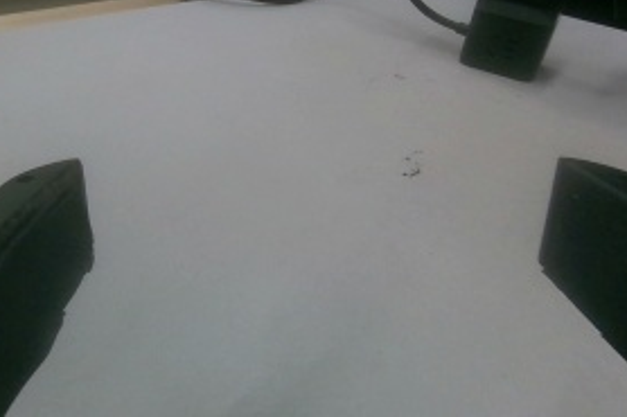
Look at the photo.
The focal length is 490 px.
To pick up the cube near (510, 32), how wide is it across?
5.7 centimeters
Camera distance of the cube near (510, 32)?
37.0 centimeters
